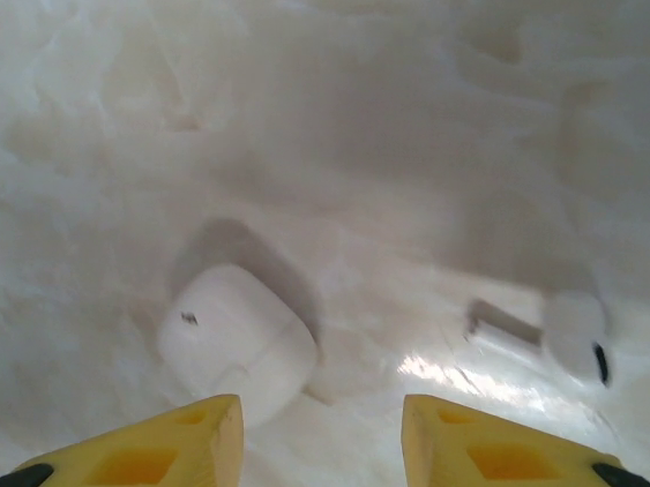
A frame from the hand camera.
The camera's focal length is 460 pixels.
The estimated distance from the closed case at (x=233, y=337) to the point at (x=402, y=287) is 4.8 centimeters.
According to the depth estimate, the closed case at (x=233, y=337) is 12.5 centimeters from the camera.
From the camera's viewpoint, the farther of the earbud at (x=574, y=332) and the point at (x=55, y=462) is the earbud at (x=574, y=332).
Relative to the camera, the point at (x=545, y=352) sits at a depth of 11.6 centimeters.
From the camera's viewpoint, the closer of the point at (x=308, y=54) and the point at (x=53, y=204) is the point at (x=308, y=54).
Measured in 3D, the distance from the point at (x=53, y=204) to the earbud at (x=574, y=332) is 17.3 centimeters.
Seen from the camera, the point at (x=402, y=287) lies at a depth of 12.5 centimeters.
